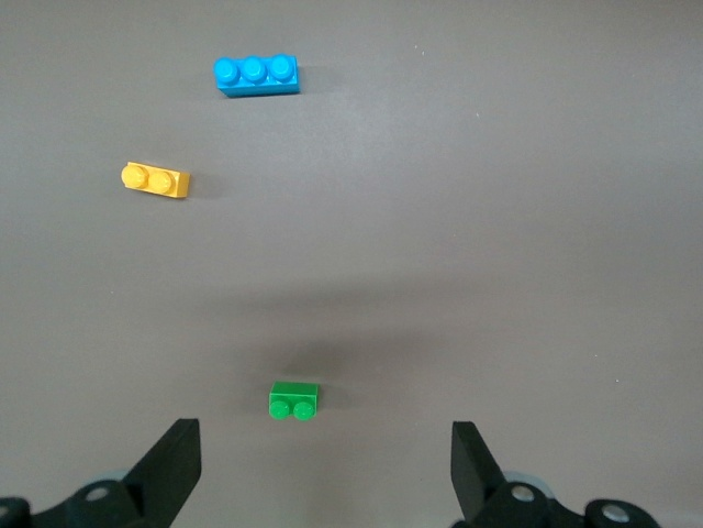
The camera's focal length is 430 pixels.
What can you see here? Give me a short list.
Three toy bricks (blue, yellow, green), two black gripper fingers, grey surface
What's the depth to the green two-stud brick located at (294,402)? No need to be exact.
22 in
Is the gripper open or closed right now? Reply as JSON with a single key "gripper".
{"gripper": "open"}
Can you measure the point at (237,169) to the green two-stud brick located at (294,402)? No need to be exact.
12 in
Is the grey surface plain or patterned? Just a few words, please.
Plain, with faint specks
